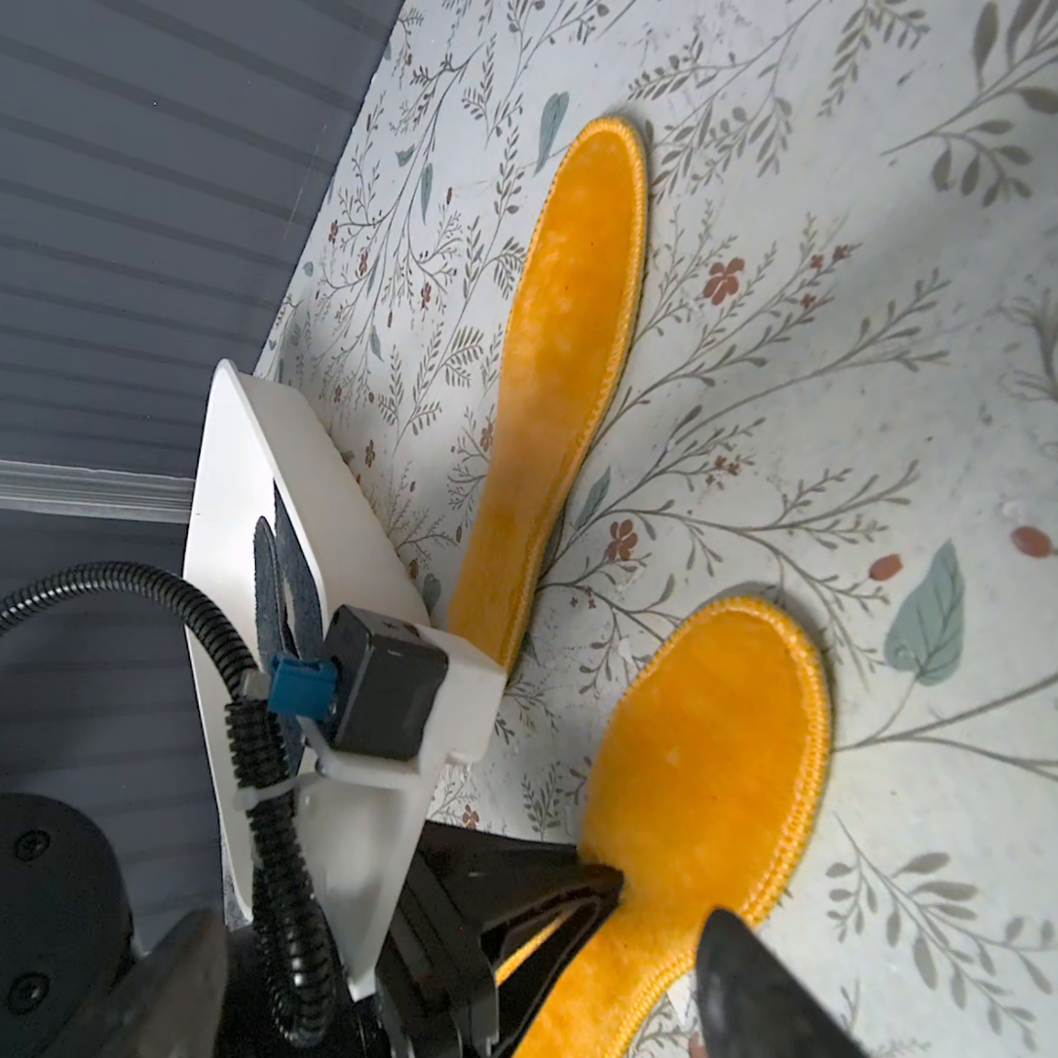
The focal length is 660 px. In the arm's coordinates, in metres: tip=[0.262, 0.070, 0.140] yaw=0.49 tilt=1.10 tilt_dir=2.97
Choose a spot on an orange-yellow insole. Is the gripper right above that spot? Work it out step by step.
Orange-yellow insole: at (718, 740)
Going straight down, the gripper lands at: (910, 826)
Gap right in the image ≈ -0.051 m
Gap up in the image ≈ 0.015 m
Image right, in the arm's axes = (cos(yaw), sin(yaw)) = (cos(0.49), sin(0.49)) = (0.882, 0.471)
Image up, in the arm's axes = (-sin(yaw), cos(yaw)) = (-0.471, 0.882)
Move = gap right × image right + gap up × image up = -0.051 × (0.882, 0.471) + 0.015 × (-0.471, 0.882) = (-0.052, -0.011) m
Goal = tip + move = (0.262, 0.070) + (-0.052, -0.011) = (0.210, 0.059) m
Length of the move = √((-0.052)² + (-0.011)²) = 0.053 m
Lined up (within 0.02 m)? 0.053 ≥ 0.02, so no
